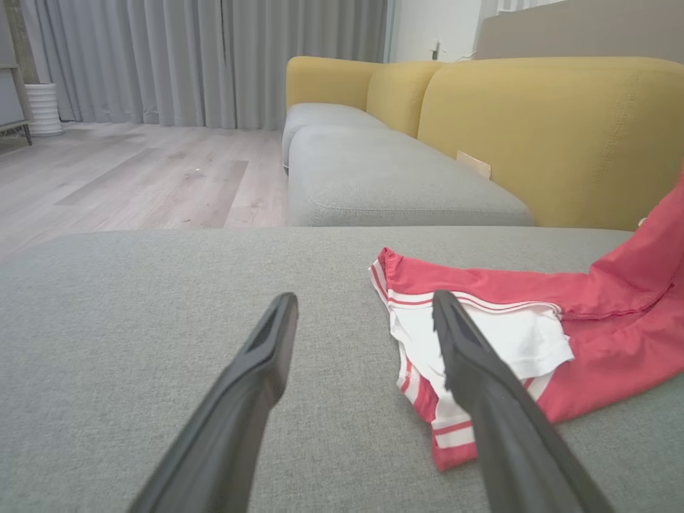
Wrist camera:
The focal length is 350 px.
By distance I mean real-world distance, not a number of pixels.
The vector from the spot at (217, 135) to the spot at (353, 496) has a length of 3.45 m.
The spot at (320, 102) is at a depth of 2.82 m.
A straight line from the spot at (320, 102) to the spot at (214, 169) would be 1.13 m long.
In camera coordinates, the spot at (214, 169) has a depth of 2.17 m.
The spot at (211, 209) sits 1.60 m from the camera.
